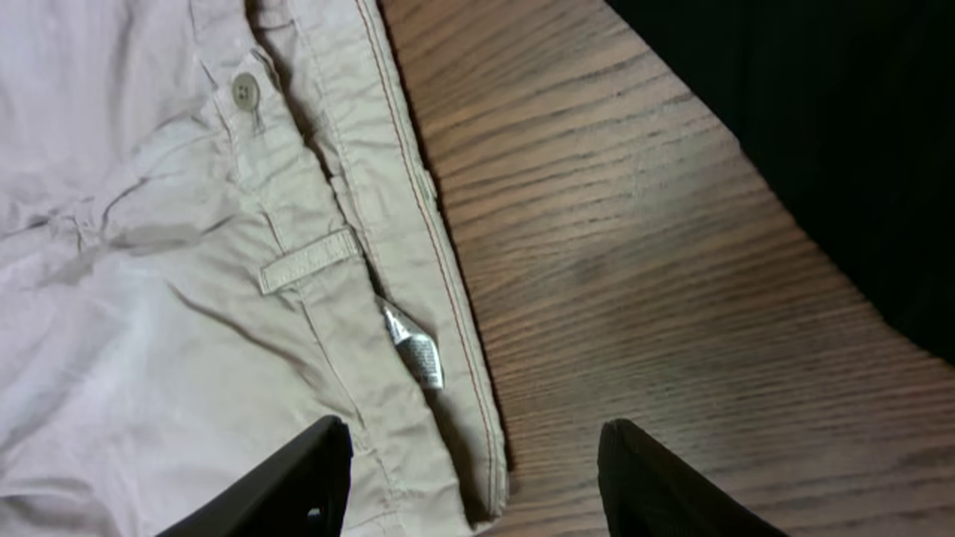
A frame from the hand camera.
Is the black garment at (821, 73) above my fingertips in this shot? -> Yes.
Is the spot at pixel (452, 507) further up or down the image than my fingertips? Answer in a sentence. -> In the image, the spot at pixel (452, 507) appears further down.
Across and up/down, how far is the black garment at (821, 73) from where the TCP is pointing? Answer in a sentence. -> Relative to where the gripper currently aims, the black garment at (821, 73) lies 4.0 in right and 2.5 in up.
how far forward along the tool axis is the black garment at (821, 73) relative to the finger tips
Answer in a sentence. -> Ignoring sideways offset, the black garment at (821, 73) is ahead of the fingertips along the tool axis by 3.1 in.
